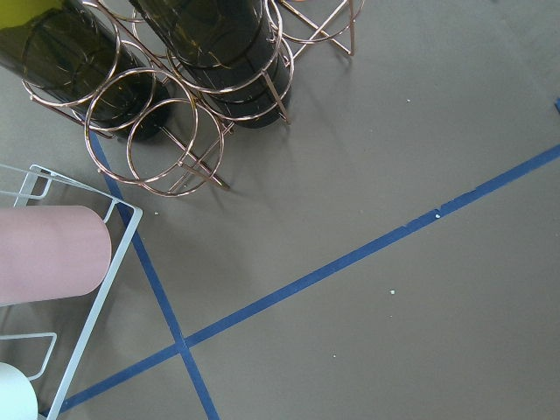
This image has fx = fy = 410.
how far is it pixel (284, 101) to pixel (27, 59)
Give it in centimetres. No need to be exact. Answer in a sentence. Between pixel (284, 101) and pixel (27, 59), the distance is 21 cm.
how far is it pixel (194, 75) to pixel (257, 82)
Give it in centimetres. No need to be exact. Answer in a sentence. Between pixel (194, 75) and pixel (257, 82), the distance is 5 cm.
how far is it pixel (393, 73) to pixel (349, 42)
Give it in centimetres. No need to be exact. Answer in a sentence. Between pixel (393, 73) and pixel (349, 42), the distance is 5 cm.
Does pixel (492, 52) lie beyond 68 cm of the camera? no
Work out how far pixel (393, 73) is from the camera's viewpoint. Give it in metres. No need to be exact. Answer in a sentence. The distance between the lens and pixel (393, 73) is 0.38 m.
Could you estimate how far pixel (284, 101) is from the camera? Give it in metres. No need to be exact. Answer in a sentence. The estimated depth of pixel (284, 101) from the camera is 0.39 m.
